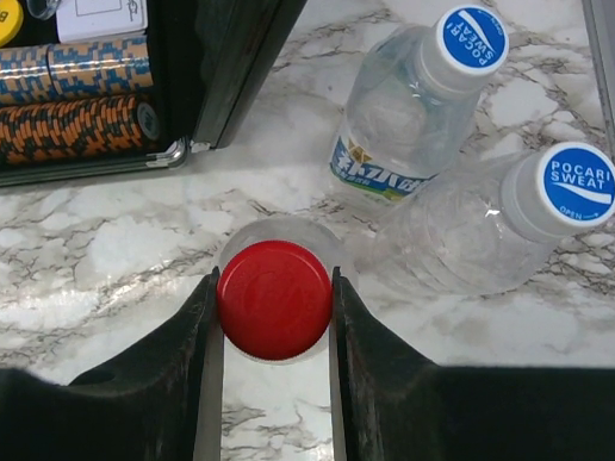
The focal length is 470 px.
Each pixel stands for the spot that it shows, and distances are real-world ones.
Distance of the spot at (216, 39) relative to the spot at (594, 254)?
Roughly 328 mm.

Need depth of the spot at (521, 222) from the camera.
Roughly 163 mm.

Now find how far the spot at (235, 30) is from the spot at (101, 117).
Roughly 169 mm.

